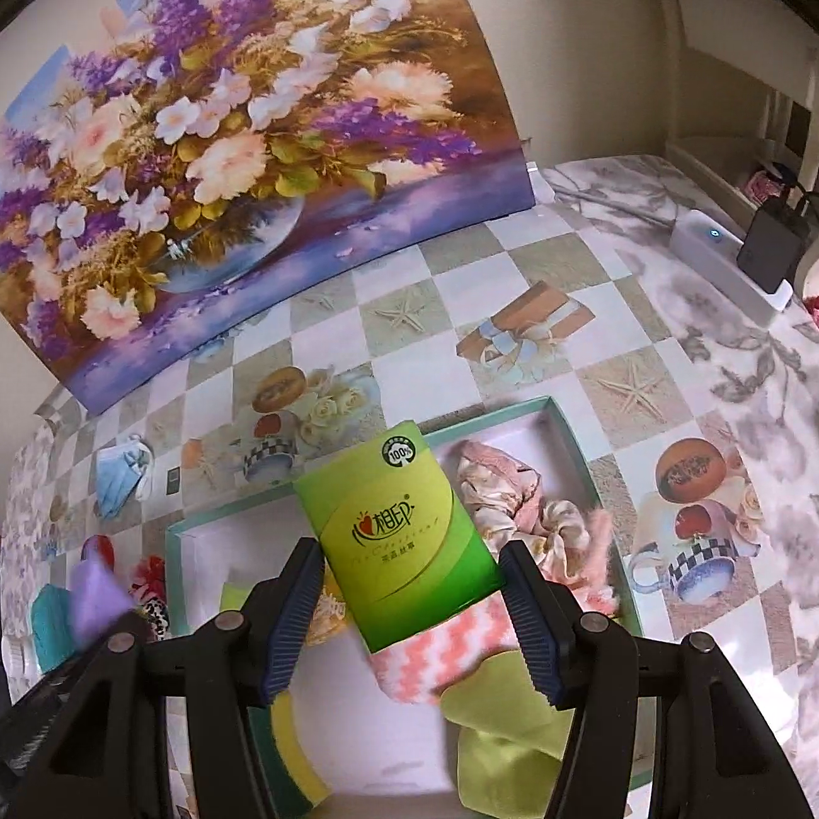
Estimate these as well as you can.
Q1. What's the distance from my viewpoint to the green tissue pack @ <408, 558>?
A1. 4.2 inches

Q2. Exceeds 0.8 inches in width: the green tissue pack @ <408, 558>? (Y/N)
A2. Y

Q3. How far is the green tissue pack @ <408, 558> located from the lime cloth @ <513, 740>?
A3. 3.9 inches

Q4. In this picture, how far from the camera is the lime cloth @ <513, 740>?
A4. 4.7 inches

